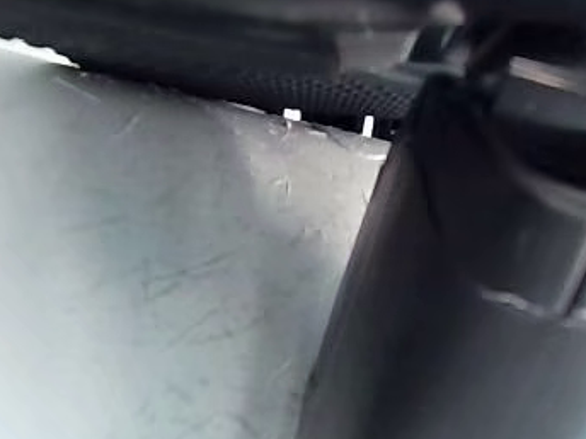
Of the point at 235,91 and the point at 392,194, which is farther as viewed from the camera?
the point at 235,91

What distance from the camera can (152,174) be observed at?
0.08 metres

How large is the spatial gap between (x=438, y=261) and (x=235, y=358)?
0.04m

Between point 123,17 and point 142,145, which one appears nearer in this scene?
point 123,17

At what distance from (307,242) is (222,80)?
27mm

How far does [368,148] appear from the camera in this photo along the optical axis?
87mm

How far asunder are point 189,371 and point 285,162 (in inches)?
1.42

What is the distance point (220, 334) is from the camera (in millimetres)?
81

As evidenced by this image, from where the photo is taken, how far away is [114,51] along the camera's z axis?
0.07 m

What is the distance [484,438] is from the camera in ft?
0.18

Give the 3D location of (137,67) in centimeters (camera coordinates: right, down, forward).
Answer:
(-2.1, -2.1, 7.4)

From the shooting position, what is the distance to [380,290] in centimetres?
6.0

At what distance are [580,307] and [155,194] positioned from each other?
6.0cm

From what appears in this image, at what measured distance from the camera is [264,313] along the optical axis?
0.08 metres

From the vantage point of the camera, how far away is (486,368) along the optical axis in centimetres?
5.4

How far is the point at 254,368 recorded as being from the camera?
0.08m

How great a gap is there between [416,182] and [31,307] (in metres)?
0.06

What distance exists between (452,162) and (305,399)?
0.144 feet

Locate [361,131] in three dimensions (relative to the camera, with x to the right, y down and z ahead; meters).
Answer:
(0.012, -0.016, 0.091)

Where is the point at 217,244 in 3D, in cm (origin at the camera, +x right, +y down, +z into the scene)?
(-1.2, 0.4, 8.1)
